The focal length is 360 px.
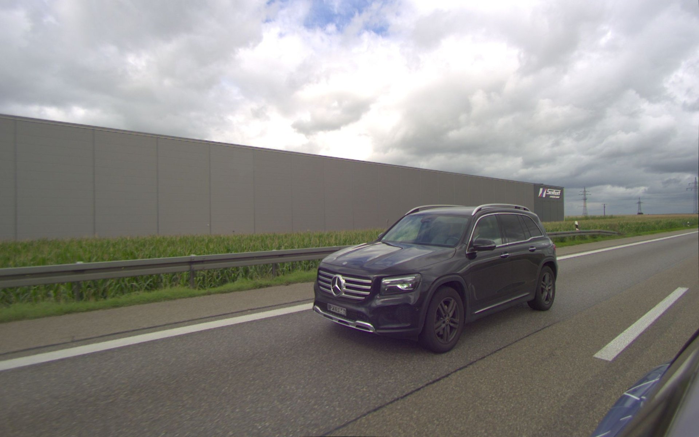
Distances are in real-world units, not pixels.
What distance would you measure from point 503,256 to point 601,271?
7.12m

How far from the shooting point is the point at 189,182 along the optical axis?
53.8 meters

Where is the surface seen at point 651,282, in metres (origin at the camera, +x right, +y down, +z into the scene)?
(6.87, 1.47, 8.09)

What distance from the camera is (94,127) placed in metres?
46.4

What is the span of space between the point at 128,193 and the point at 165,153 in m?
7.30

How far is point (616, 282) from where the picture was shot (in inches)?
319

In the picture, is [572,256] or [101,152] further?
[101,152]

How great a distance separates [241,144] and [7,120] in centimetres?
2802

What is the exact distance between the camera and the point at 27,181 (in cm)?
4211

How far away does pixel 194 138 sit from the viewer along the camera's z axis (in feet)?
178

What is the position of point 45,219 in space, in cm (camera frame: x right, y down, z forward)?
(-3569, 61, 4313)

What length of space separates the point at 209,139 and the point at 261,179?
10.3 meters

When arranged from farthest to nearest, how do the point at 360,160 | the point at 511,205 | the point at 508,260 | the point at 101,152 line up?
the point at 360,160 > the point at 101,152 > the point at 511,205 > the point at 508,260

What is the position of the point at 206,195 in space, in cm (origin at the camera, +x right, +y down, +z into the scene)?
(-2114, -275, 5542)

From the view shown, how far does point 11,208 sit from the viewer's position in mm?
41198

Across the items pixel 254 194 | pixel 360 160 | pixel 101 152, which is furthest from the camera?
pixel 360 160

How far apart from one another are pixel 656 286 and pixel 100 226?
54.5m

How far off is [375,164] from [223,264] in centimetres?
7253

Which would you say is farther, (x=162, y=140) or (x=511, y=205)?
(x=162, y=140)

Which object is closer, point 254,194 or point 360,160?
point 254,194

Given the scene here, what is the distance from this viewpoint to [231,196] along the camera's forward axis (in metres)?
57.9

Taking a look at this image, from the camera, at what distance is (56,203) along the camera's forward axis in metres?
43.8

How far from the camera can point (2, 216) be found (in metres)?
40.7
